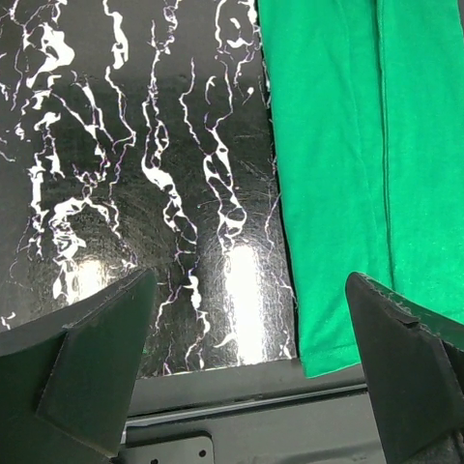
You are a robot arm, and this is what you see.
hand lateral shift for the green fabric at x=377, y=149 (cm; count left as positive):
-12
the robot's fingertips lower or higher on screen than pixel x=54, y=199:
lower
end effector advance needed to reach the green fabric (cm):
23
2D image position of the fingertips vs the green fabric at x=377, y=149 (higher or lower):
lower
